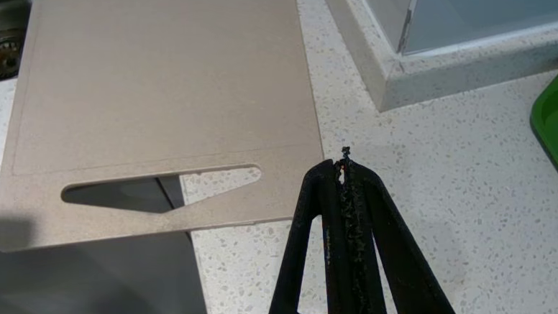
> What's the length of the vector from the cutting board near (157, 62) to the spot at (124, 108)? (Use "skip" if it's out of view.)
roughly 5.1 cm
